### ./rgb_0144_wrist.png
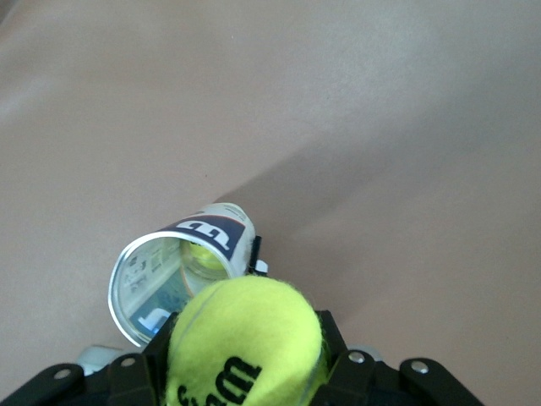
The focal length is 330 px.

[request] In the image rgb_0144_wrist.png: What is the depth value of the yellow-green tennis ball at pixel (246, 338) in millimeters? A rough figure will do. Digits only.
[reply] 114
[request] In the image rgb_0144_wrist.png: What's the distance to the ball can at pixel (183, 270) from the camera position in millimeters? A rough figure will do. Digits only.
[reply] 299
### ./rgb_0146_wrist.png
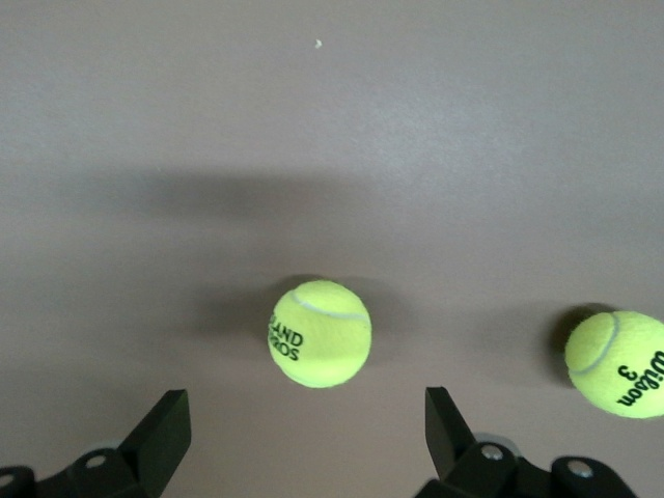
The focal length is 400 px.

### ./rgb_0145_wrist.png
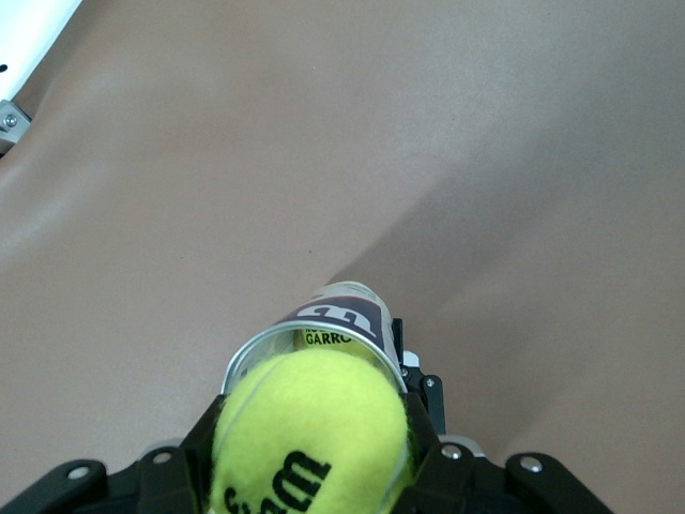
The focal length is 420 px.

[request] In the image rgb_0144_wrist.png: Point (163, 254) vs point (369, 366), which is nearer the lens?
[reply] point (369, 366)
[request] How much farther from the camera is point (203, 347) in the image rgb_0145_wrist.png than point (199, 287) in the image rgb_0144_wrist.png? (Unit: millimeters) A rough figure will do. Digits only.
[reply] 77
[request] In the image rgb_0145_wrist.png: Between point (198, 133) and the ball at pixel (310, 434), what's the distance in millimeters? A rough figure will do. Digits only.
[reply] 327
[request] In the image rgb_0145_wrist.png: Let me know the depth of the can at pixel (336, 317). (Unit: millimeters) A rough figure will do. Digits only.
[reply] 192
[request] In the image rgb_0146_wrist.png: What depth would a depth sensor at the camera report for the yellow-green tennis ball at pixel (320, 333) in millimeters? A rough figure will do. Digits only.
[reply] 234
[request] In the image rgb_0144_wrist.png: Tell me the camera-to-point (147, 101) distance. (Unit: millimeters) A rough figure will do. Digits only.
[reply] 378
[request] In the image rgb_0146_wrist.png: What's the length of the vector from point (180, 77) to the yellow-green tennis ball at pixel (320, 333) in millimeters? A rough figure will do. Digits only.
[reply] 188
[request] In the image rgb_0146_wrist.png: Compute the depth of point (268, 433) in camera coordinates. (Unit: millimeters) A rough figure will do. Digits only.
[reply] 313
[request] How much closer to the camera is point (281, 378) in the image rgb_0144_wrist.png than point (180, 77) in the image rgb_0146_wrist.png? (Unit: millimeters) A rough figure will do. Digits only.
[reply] 153
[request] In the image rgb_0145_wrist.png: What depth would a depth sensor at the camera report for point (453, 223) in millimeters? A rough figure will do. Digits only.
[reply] 359
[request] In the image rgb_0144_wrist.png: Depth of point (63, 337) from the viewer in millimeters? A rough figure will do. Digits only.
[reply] 406
